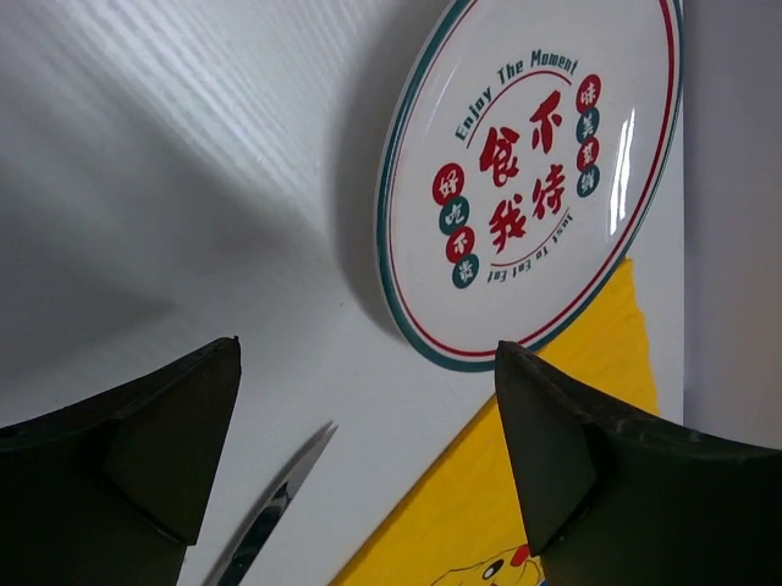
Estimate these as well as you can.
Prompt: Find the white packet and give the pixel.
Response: white packet not visible

Prompt: Where in the image do you see a white plate, and how far from the camera (in mm)?
Response: (538, 171), 244 millimetres

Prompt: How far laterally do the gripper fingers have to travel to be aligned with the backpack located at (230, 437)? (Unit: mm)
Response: no backpack visible

